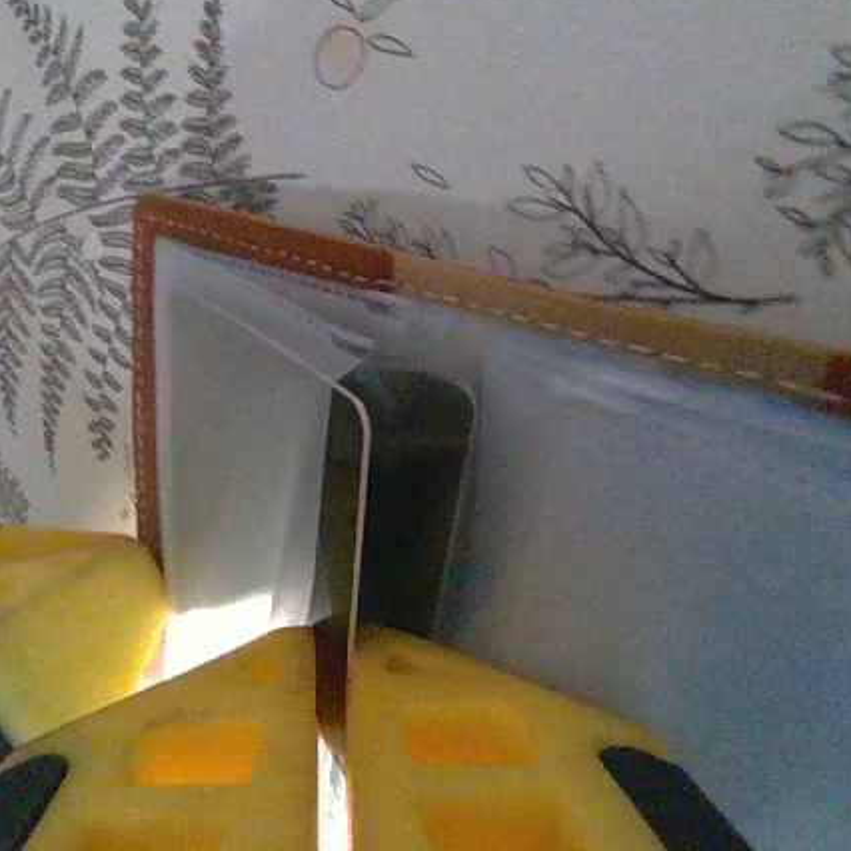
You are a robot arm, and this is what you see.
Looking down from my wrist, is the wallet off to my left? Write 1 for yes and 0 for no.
0
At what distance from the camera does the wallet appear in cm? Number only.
7.5
